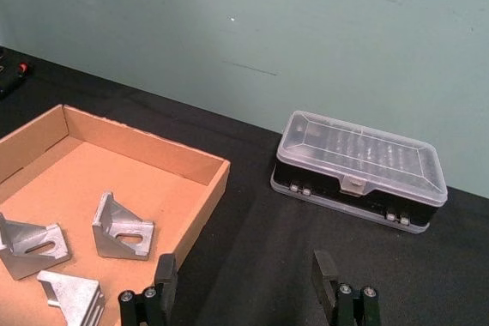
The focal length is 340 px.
Question: For the bracket at [16, 239] and the box at [380, 177], which is farther from the camera? Tell me briefly.
Answer: the box

Question: Estimate the actual length of the box at [380, 177]. Tell me briefly.
Answer: Roughly 152 millimetres at its longest.

